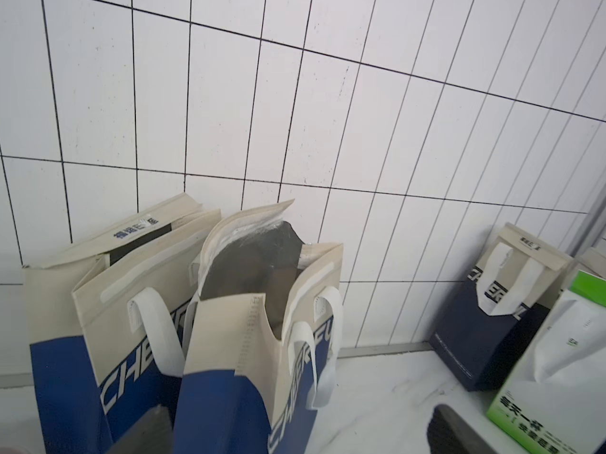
Figure out whether the white handle @ (148, 308) lies left or right of the hand.
Answer: left
What forward advance puts the fingertips level with the white handle @ (148, 308) (mm)? Leave out the unit.
Answer: 163
How far forward, along the gripper's axis, is the bag @ (259, 381) from the tips of the jaws (mm)? Leave out the unit.
Answer: 117
Compute the lateral displacement of the bag @ (259, 381) from the center of the fingertips. Answer in mm.
Answer: left: 22
